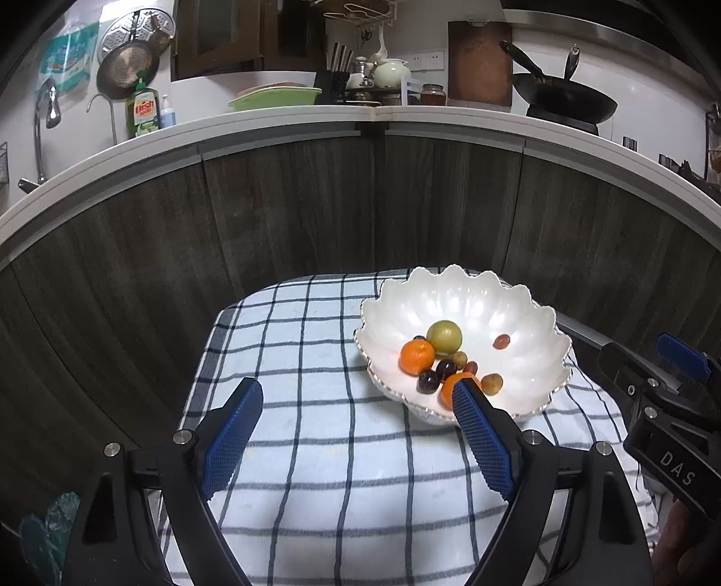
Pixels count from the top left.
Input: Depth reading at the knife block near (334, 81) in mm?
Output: around 816 millimetres
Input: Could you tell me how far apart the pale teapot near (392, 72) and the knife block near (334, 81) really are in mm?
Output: around 235 millimetres
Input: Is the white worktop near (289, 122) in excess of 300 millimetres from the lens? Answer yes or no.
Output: yes
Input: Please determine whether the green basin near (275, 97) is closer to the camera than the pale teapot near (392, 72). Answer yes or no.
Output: yes
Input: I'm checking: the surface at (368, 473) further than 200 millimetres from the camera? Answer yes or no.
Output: yes
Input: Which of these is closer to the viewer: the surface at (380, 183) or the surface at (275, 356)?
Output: the surface at (275, 356)
